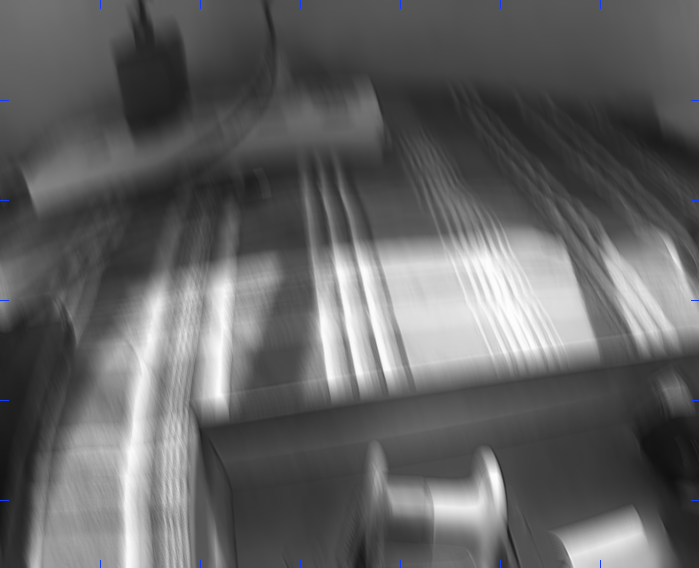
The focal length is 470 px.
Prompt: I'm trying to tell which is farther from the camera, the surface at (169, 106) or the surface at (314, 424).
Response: the surface at (169, 106)

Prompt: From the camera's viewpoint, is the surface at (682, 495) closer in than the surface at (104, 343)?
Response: yes

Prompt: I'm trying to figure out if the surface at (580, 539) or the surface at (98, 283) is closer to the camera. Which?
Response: the surface at (580, 539)

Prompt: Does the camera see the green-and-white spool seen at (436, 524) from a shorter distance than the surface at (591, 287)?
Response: yes

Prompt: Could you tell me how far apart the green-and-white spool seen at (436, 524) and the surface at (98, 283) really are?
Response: about 19.5 cm

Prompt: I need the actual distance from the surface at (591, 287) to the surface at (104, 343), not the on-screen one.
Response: about 21.9 cm

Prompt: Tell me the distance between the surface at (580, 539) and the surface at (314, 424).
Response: about 8.7 cm

